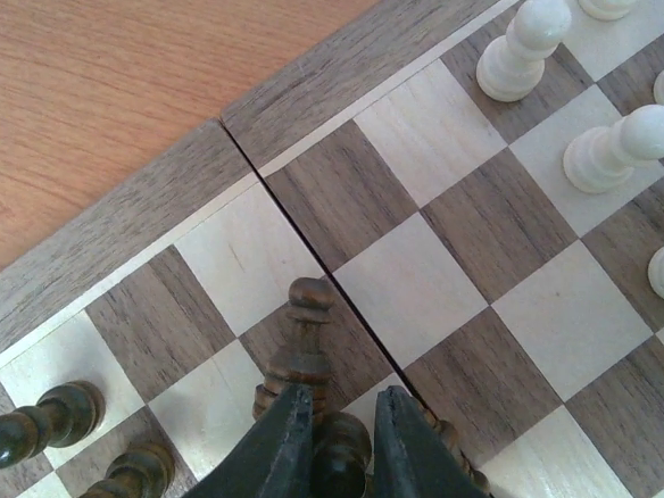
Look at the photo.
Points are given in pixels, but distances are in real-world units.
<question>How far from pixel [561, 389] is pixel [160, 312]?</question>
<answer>10.5 centimeters</answer>
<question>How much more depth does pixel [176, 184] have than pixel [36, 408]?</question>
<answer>2.2 centimeters</answer>
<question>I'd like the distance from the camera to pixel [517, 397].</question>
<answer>11.1 centimeters</answer>
